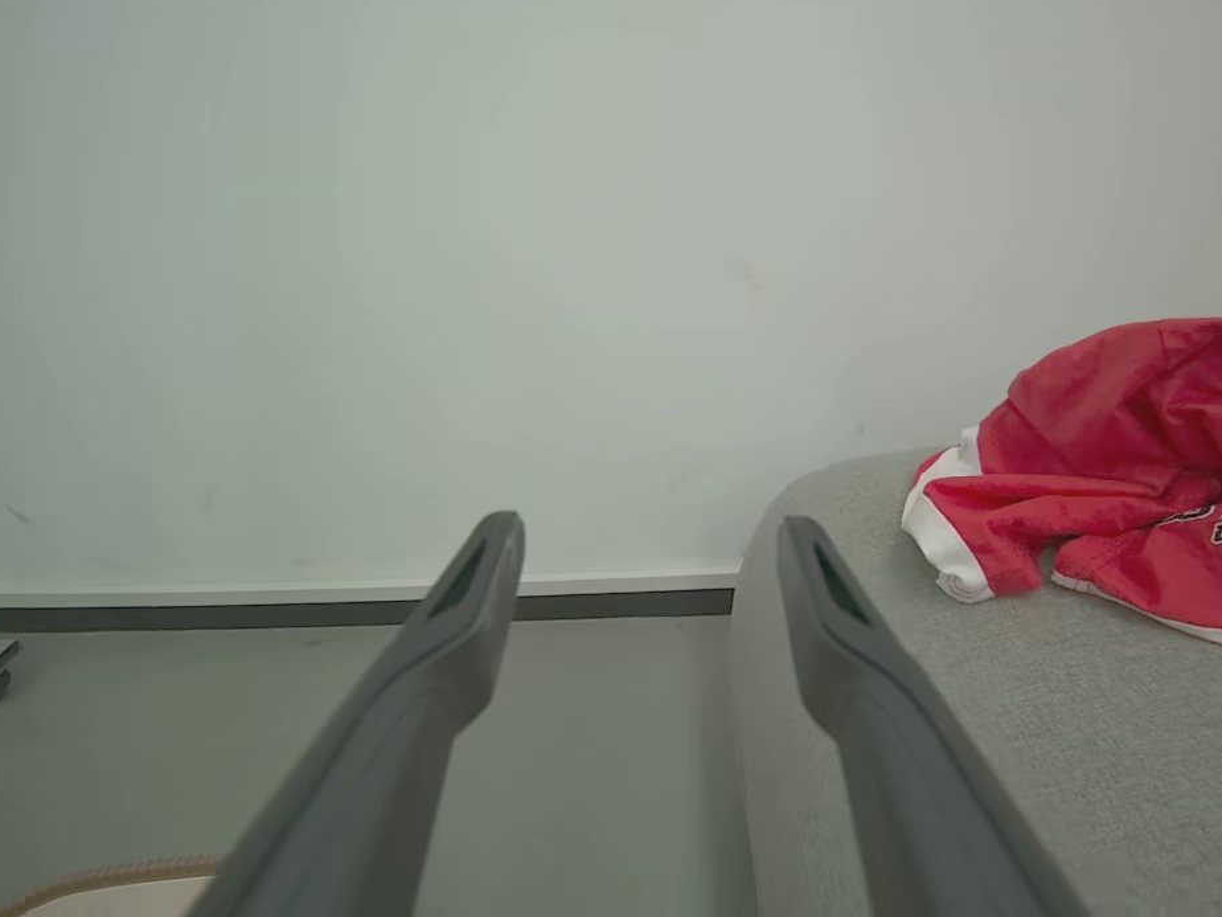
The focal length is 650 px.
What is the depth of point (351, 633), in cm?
83.5
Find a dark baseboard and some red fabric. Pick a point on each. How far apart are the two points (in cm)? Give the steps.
Dark baseboard: at (668, 601), depth ≈ 82.5 cm
Red fabric: at (1173, 418), depth ≈ 28.7 cm
Offset across the image ≈ 28.1 cm
Depth offset = 82.5 − 28.7 = 53.8 cm
Distance = √(offset across the image² + depth offset²) = √(28.1² + 53.8²) = 60.7 cm
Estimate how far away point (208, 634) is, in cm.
83.9
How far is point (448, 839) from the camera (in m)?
0.59
